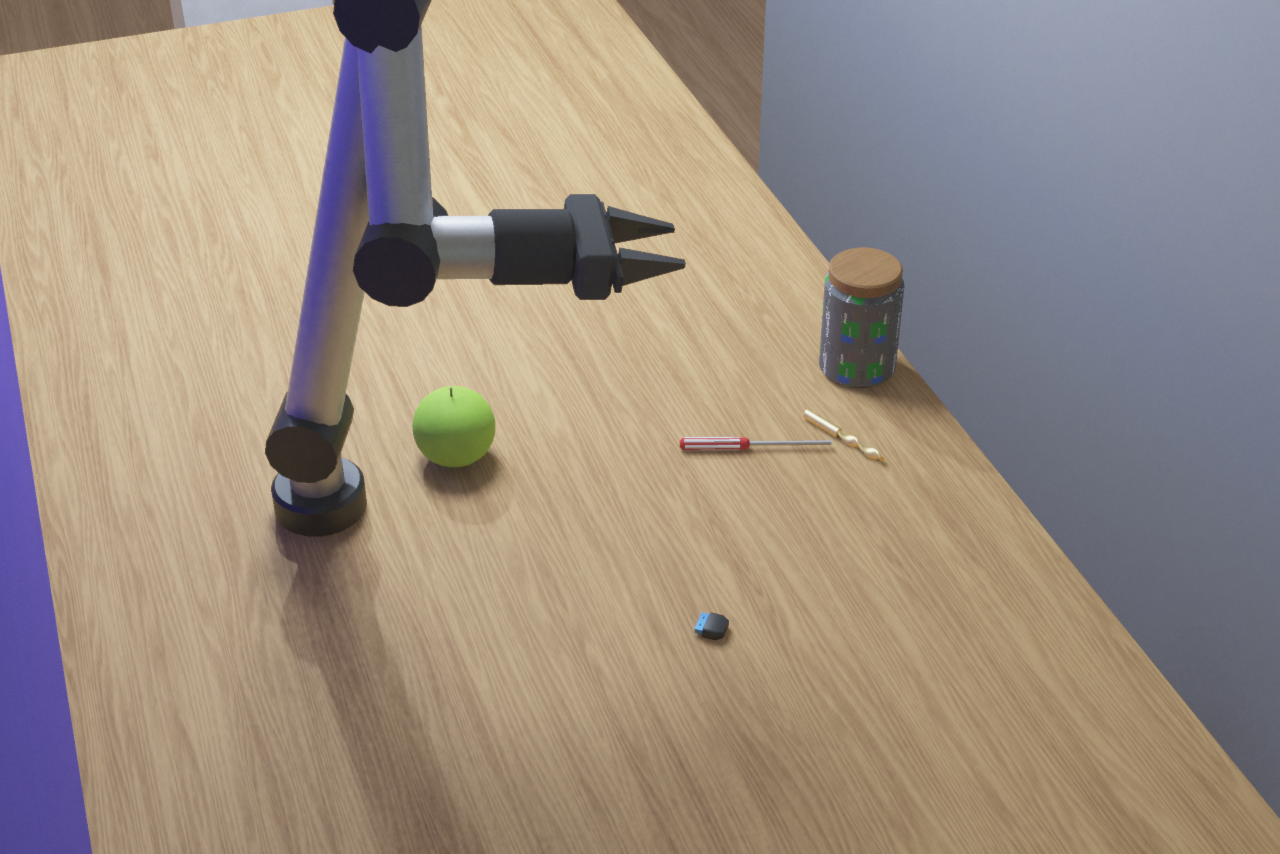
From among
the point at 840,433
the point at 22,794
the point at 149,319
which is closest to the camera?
the point at 22,794

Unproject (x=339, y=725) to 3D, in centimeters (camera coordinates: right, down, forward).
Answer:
(-24.9, 24.7, 151.3)

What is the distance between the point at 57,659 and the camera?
1513 mm

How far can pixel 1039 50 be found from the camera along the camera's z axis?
2098 millimetres

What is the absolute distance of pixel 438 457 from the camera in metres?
1.74

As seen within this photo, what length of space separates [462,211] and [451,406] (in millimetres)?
478

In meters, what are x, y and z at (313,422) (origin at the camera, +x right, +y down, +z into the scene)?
(-0.292, -0.004, 1.631)

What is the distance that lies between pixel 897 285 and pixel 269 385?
648 mm

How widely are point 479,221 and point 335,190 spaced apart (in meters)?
0.12

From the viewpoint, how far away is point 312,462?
1.65 m

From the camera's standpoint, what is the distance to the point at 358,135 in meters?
1.45

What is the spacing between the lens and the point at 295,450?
1.64 metres

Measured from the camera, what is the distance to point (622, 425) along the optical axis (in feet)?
6.00

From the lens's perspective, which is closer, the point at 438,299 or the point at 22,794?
the point at 22,794

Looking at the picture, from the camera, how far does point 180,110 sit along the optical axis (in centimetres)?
234.6

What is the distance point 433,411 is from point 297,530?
0.557ft

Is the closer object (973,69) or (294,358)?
(294,358)
